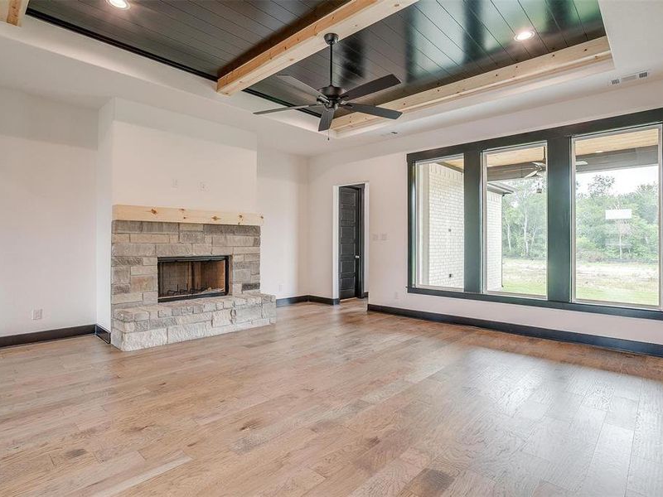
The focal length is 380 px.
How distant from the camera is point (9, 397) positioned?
292cm

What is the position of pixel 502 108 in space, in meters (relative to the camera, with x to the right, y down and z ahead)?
(2.14, -1.75, 4.77)

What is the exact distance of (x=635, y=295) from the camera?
4198 mm

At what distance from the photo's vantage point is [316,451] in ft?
7.09

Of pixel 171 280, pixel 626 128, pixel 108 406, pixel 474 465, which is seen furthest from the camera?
pixel 171 280

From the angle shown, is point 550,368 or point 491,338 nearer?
point 550,368

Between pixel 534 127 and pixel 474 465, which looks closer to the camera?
pixel 474 465

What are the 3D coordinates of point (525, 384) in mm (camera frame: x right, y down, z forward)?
(1625, 1139, 3191)

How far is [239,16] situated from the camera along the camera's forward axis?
336 cm

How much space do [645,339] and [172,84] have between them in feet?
18.9

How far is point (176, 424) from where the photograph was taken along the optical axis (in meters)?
2.48

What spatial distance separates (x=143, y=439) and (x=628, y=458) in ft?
9.07

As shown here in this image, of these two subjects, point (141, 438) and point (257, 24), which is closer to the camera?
point (141, 438)

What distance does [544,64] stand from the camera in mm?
4110

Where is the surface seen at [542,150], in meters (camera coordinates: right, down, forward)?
(2.67, -1.24, 4.83)

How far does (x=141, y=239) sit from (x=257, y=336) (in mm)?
1819

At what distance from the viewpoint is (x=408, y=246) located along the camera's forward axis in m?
6.02

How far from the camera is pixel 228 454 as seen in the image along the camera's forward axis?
2.13 m

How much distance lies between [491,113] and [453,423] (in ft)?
13.2

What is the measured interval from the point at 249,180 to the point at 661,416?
5.18 meters

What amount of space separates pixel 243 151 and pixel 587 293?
491 cm

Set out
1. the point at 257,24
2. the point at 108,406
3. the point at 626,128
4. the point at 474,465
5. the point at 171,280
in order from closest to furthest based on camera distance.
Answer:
the point at 474,465
the point at 108,406
the point at 257,24
the point at 626,128
the point at 171,280

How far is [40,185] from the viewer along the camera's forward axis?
4.50m
